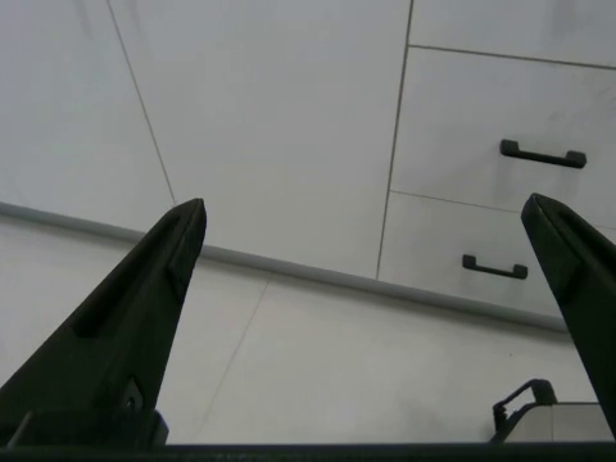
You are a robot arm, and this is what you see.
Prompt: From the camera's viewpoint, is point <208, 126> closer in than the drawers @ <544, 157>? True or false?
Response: false

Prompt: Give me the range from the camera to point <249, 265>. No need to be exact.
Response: approx. 91 centimetres

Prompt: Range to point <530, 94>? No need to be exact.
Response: approx. 48 centimetres

